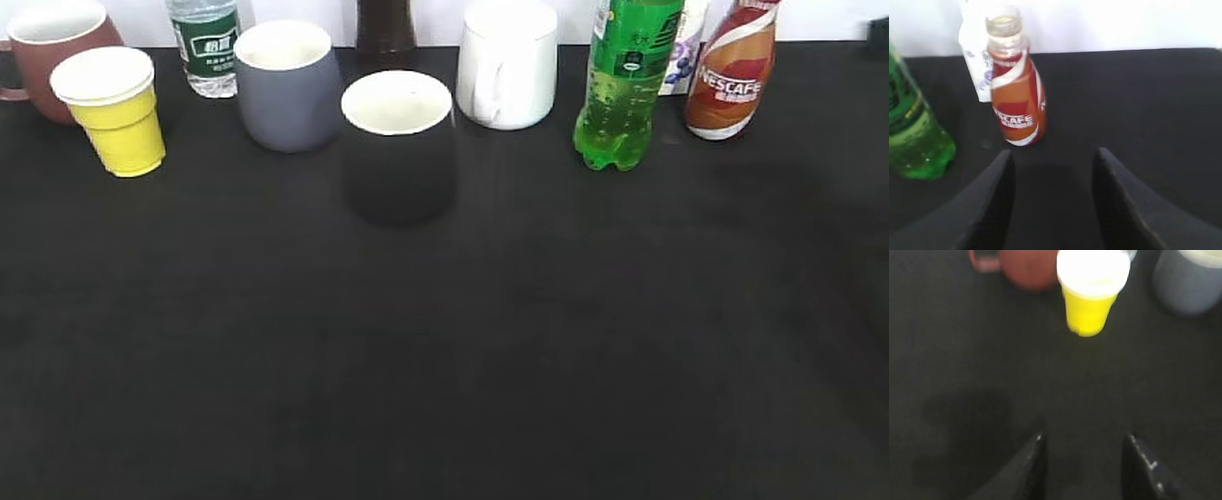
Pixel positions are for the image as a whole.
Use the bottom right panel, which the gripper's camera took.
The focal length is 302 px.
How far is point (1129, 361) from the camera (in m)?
0.346
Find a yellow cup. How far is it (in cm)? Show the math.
Location: (1089, 288)
Opposite edges: (1061, 286), (1123, 286)
Size in pixels = 1123 - 1061 = 62 px
Physical size: about 6.2 cm
Distance = focal length * physical size / size in pixels = 302 * 6.2 / 62 = 30.2 cm
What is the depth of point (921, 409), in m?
0.305
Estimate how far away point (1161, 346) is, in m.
0.358
